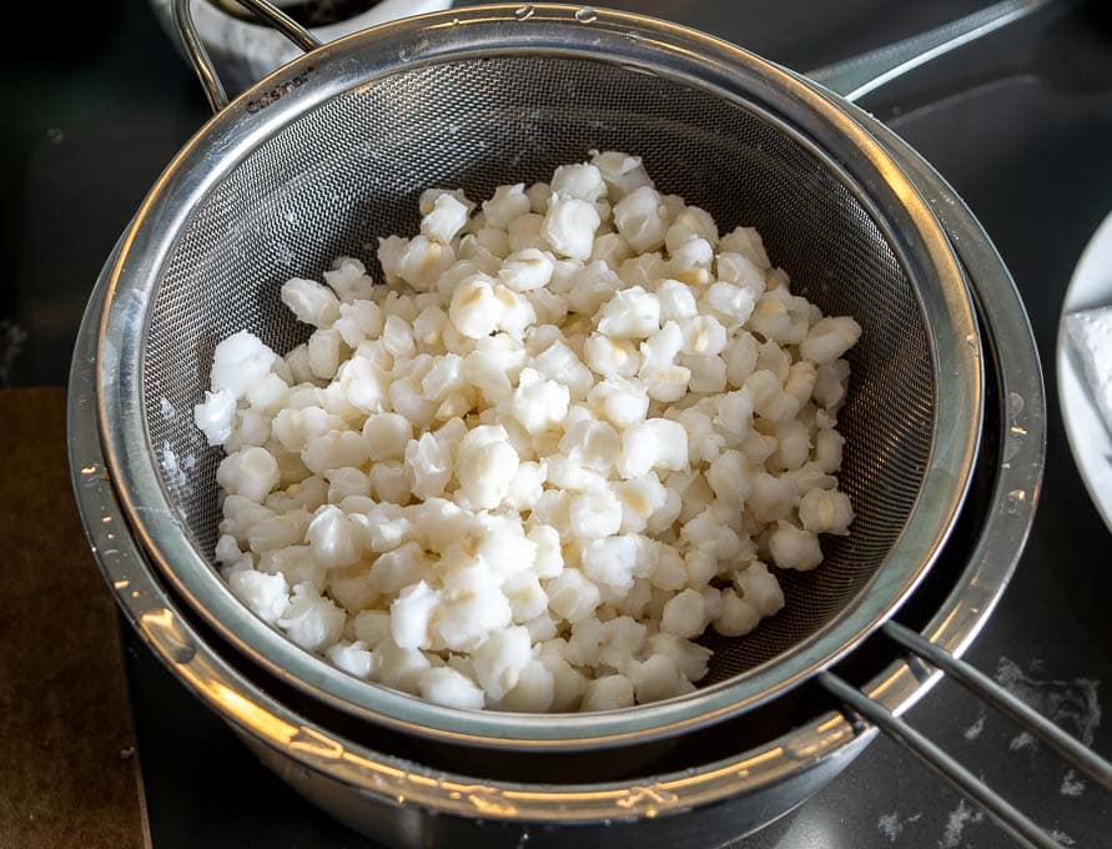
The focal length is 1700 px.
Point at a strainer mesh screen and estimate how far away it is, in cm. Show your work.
Location: (524, 144)
Endpoints: (206, 200), (924, 337)
Span in the image = sqrt((924 - 206)^2 + (337 - 200)^2) = 731 px
Real span: about 17.5 cm
Distance = focal length * real span / span in the image = 1700 * 17.5 / 731 = 40.7 cm
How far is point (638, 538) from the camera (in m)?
0.364
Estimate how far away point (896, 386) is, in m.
0.382
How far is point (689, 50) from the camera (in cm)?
39.7
